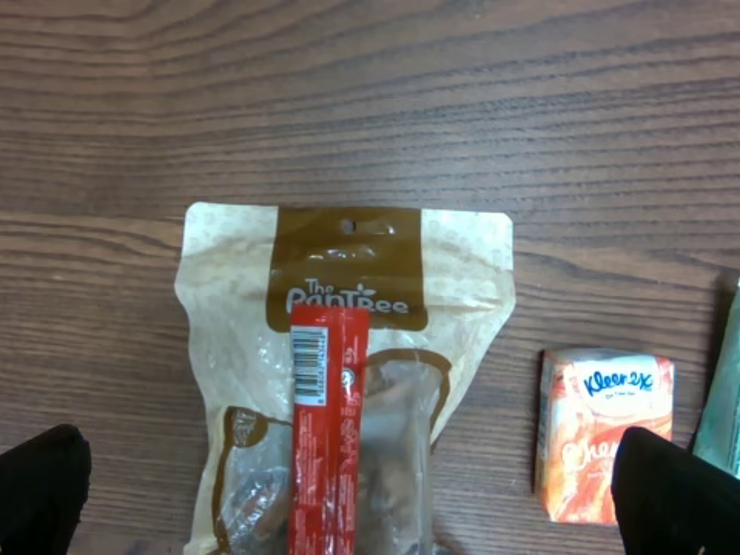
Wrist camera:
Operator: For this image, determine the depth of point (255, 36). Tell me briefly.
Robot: It's roughly 0.238 m from the lens.
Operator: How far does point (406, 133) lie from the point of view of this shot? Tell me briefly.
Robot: Point (406, 133) sits about 0.241 m away.
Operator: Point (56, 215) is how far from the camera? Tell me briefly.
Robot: Roughly 0.238 m from the viewpoint.
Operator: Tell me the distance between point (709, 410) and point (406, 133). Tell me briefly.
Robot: About 0.197 m, straight-line.
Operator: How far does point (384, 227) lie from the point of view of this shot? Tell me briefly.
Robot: I'd estimate 0.239 m.
